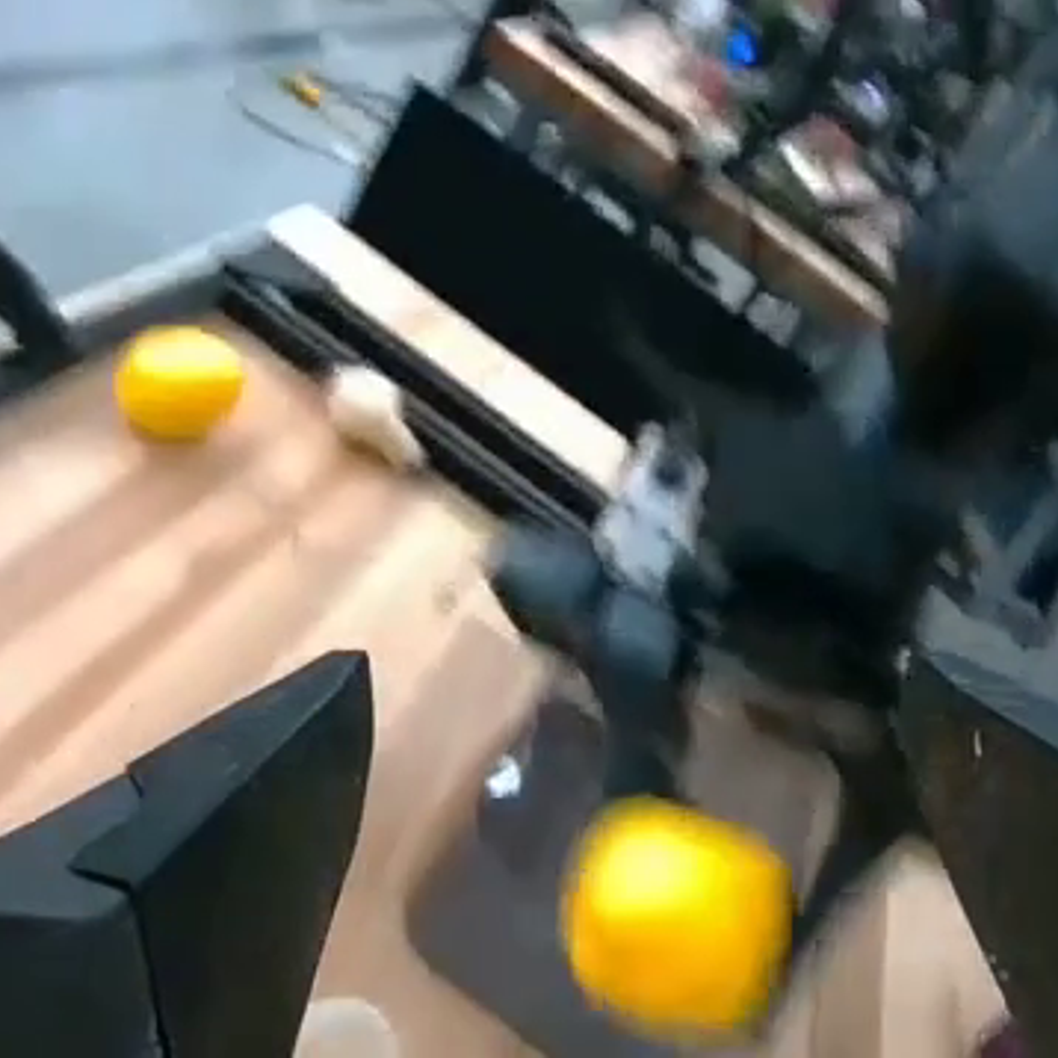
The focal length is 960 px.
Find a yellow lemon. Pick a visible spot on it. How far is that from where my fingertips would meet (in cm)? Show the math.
Where the fingertips would meet: pixel (651, 701), depth ≈ 11.0 cm
Yellow lemon: pixel (178, 376), depth ≈ 48.2 cm
Ahead = object depth − fingertip depth = 48.2 − 11.0 = 37.2 cm
Right of the fingertips ≈ -20.4 cm
Down from the fingertips ≈ -9.9 cm
Straight-line distance = √(ahead² + right² + down²) = √(37.2² + (-20.4)² + (-9.9)²) = 43.6 cm
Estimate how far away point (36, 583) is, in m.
0.41
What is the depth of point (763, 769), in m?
0.51
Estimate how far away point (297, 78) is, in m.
3.09
